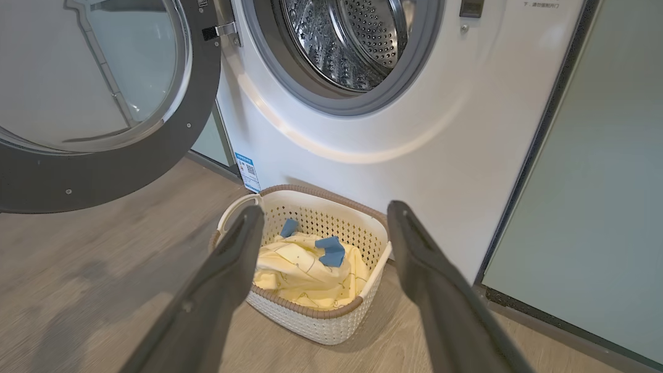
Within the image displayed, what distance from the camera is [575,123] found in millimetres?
295

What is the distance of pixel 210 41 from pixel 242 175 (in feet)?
1.231

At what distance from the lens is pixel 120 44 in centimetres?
42.1

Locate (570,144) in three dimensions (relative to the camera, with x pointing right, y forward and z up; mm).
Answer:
(248, 308, 44)

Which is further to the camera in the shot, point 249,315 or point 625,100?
point 249,315

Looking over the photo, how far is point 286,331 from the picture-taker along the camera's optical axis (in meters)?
0.538

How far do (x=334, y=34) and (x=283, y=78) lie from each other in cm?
25.6

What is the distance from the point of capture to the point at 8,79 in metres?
0.341

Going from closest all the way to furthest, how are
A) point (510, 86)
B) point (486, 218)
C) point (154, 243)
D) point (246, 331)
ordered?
1. point (510, 86)
2. point (486, 218)
3. point (246, 331)
4. point (154, 243)

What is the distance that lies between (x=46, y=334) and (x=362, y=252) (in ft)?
2.075

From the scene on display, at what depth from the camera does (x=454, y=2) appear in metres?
0.307

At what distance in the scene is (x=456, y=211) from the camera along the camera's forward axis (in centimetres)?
44.5

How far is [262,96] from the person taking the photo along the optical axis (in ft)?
1.876

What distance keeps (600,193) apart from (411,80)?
0.806 feet

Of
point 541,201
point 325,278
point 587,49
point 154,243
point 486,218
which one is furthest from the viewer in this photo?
point 154,243

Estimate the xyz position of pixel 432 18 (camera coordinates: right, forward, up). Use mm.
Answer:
(112, 326, 187)

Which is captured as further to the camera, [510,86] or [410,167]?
[410,167]

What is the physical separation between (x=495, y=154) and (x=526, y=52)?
4.69 inches

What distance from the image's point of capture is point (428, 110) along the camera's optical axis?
39.6cm

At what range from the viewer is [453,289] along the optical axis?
2.73 inches

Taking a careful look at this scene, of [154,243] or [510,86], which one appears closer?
[510,86]

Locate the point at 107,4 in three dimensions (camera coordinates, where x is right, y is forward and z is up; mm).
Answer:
(-307, 385, 250)

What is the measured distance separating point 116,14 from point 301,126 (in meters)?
0.322
